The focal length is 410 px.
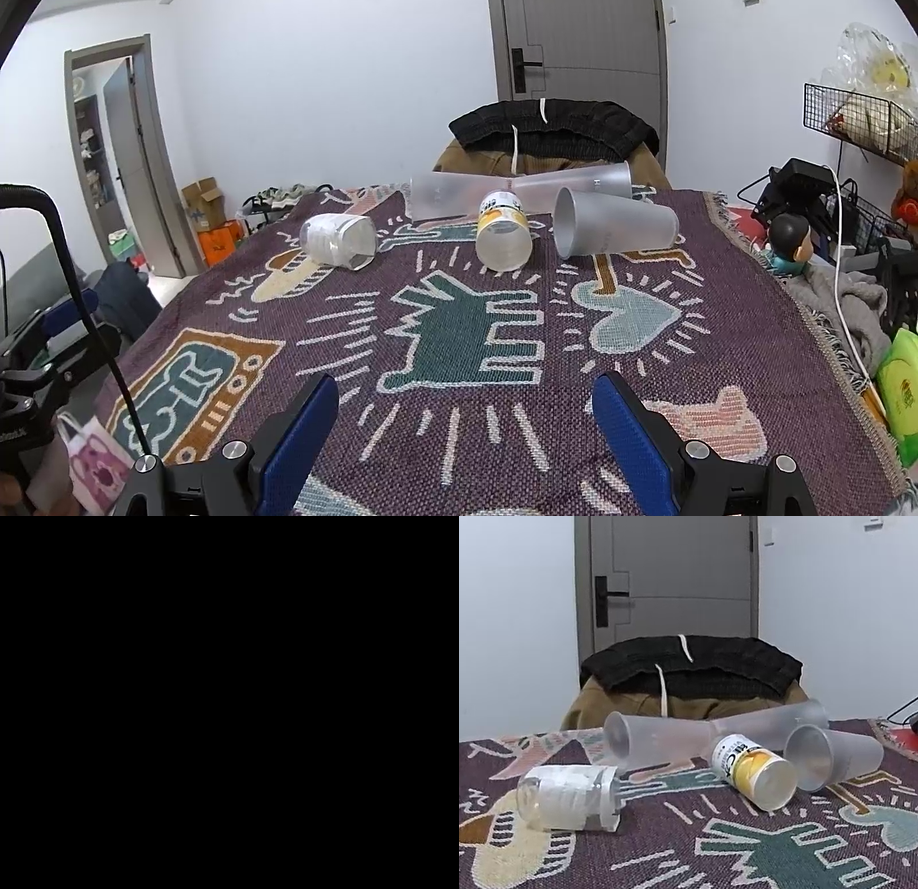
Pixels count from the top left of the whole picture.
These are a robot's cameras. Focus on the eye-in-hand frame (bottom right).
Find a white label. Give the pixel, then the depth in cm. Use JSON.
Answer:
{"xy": [571, 797], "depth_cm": 38.7}

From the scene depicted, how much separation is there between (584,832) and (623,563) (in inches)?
63.29

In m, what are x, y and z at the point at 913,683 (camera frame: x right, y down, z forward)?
(0.691, -0.084, 1.134)

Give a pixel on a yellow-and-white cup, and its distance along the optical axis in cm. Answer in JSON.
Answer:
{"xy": [754, 771], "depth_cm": 45.4}

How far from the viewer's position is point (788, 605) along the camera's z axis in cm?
178.5

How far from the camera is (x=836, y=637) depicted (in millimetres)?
1487

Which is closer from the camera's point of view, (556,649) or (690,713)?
(690,713)

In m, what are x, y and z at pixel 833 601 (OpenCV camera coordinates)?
(0.556, -0.401, 1.490)

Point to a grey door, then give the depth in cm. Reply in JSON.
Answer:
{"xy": [667, 524], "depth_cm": 182.6}

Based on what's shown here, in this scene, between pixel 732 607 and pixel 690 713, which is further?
pixel 732 607

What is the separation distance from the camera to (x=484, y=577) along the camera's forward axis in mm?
1609

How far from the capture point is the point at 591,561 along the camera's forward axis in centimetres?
175.1

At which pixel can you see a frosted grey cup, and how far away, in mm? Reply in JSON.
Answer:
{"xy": [834, 751], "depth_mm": 484}

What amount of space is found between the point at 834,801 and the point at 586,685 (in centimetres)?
59.6

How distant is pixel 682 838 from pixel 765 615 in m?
1.732

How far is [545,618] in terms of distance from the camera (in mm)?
1743

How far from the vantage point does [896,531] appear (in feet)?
3.665

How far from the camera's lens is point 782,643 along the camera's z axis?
1.876 meters

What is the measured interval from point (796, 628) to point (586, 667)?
113.1cm

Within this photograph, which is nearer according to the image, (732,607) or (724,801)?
(724,801)

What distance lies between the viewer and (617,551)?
1778 mm
